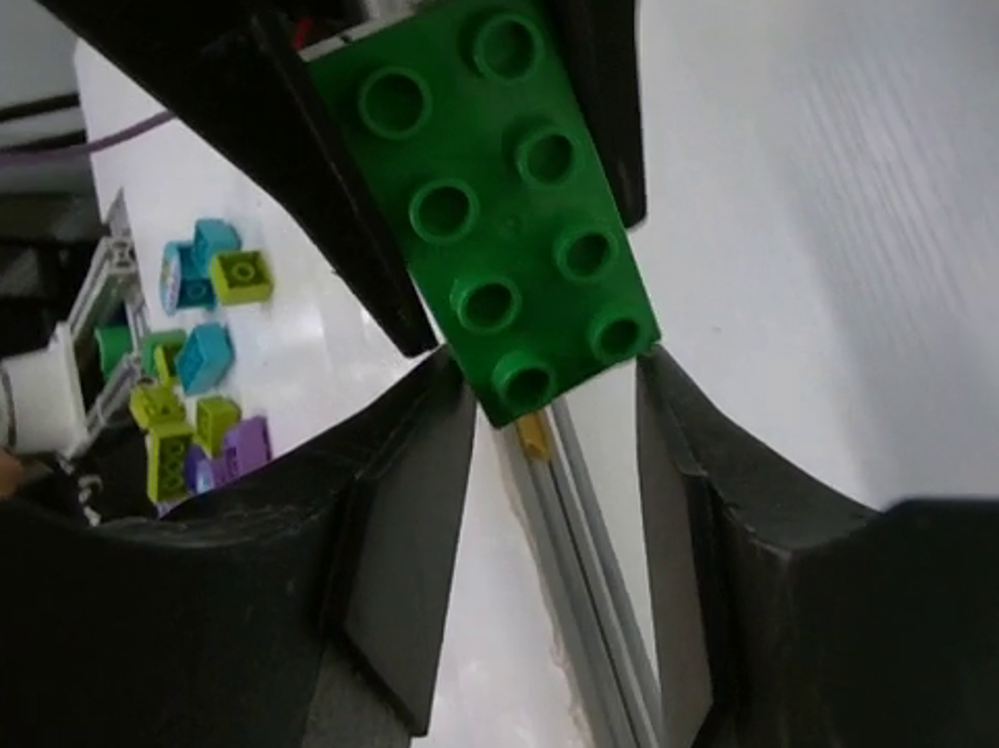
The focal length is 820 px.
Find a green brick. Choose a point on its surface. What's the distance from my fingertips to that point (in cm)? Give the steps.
Where the fingertips would meet: pixel (554, 359), depth ≈ 14.9 cm
Green brick: pixel (239, 272), depth ≈ 54.9 cm
Forward = object depth − fingertip depth = 54.9 − 14.9 = 40.0 cm
Right of the fingertips ≈ -22.9 cm
Down from the fingertips ≈ -0.7 cm
Straight-line distance = √(forward² + right² + down²) = √(40.0² + (-22.9)² + (-0.7)²) = 46.1 cm
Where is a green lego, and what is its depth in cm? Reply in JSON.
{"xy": [454, 110], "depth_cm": 10.8}
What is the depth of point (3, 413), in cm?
88.1
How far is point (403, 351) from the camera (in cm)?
12.8
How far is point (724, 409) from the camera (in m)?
0.270
